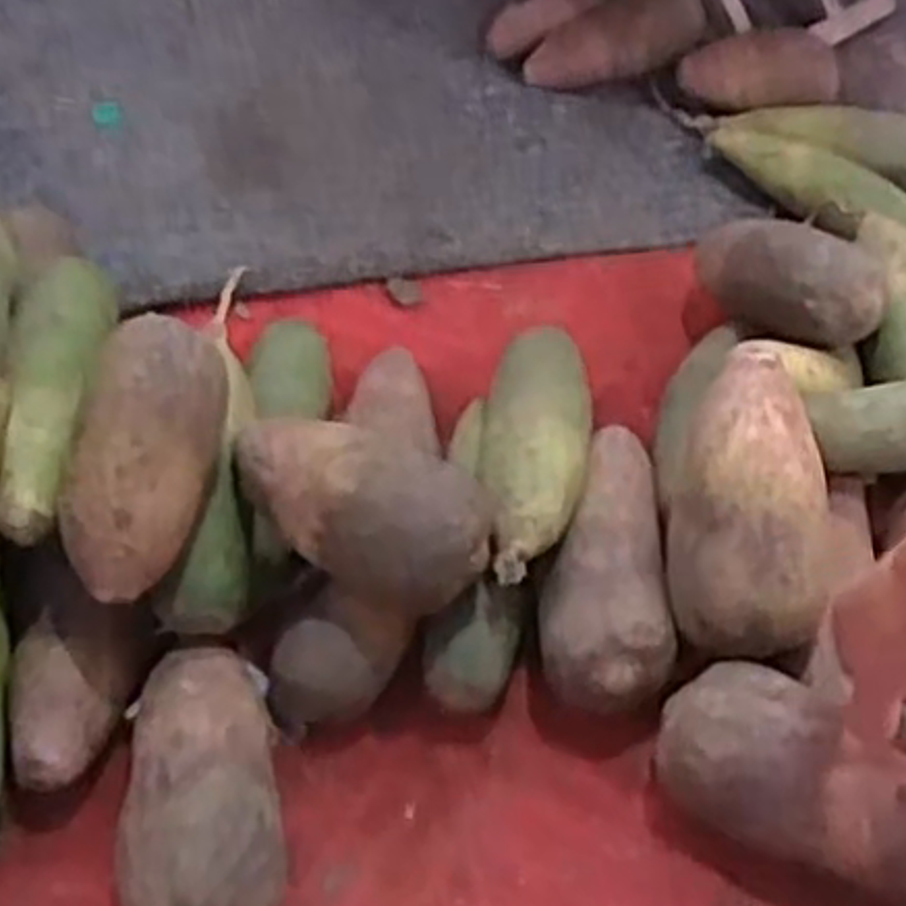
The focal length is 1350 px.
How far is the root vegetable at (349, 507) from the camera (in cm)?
65.8
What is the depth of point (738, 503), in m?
0.66
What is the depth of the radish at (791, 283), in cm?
80.7
